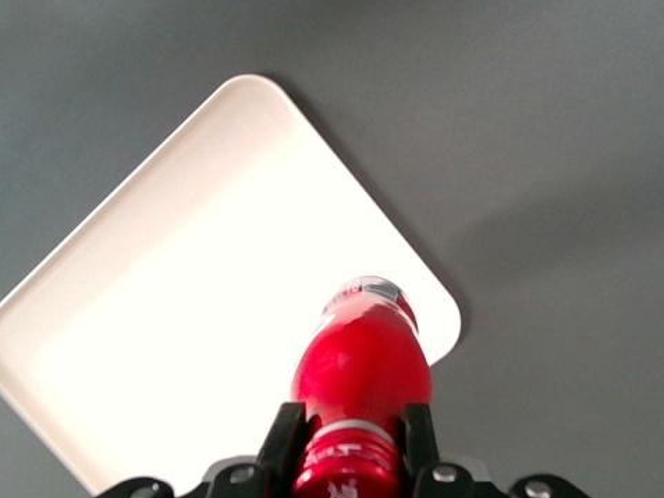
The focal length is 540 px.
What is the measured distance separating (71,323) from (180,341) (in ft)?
0.338

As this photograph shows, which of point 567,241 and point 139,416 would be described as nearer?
point 567,241

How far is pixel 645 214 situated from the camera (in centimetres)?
37.0

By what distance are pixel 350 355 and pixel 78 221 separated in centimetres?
38.2

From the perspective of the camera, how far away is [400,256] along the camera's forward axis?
41.5cm

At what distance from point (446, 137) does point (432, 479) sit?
0.321m

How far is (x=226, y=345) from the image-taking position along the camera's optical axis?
18.28 inches

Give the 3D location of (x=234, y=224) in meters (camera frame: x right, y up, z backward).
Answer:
(-0.077, 0.020, -0.442)

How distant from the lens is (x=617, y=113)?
0.362 metres

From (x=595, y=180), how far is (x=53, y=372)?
1.610 feet

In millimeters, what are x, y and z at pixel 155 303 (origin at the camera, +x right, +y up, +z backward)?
(-149, -47, -472)

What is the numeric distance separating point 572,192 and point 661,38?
120mm

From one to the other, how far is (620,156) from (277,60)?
26.2 centimetres

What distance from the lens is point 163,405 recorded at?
49.0 centimetres

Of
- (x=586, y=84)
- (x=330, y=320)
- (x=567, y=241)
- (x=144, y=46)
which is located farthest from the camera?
(x=144, y=46)

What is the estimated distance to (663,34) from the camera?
0.346 meters

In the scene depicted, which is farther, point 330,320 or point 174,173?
point 174,173

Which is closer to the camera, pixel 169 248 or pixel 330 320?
pixel 330 320

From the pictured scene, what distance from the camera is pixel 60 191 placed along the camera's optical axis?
0.472 meters

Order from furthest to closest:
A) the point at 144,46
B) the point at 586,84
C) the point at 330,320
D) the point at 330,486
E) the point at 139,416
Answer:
the point at 139,416 > the point at 144,46 > the point at 586,84 > the point at 330,320 > the point at 330,486

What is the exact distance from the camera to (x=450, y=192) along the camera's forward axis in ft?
1.309

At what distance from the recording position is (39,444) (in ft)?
1.736

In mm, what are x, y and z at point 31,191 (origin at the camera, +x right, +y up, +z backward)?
(-254, 49, -478)
